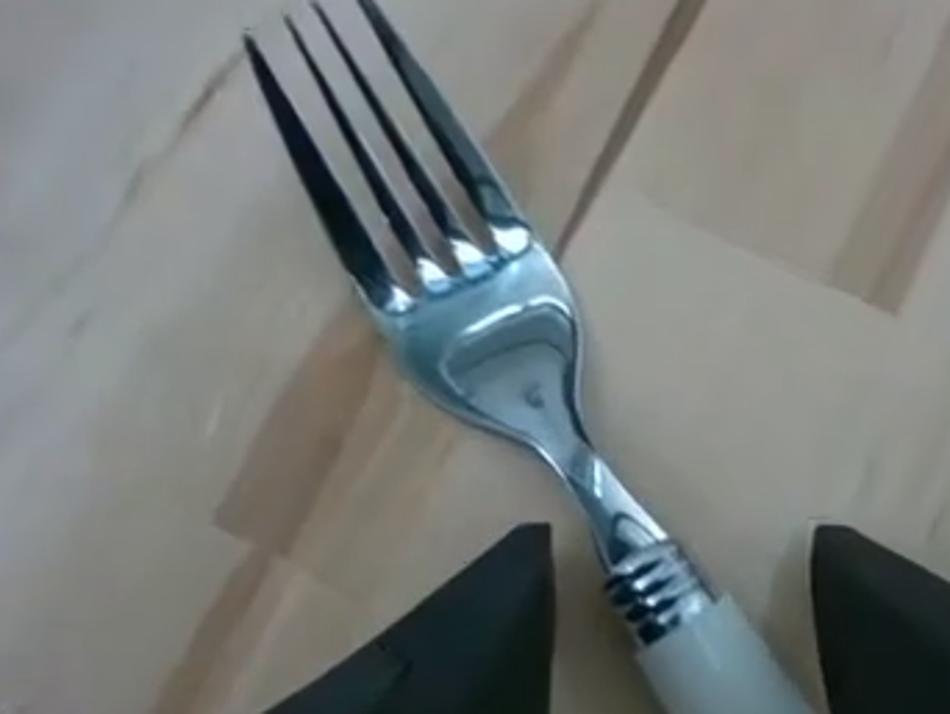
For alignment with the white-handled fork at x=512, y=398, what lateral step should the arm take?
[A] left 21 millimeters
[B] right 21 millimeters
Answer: A
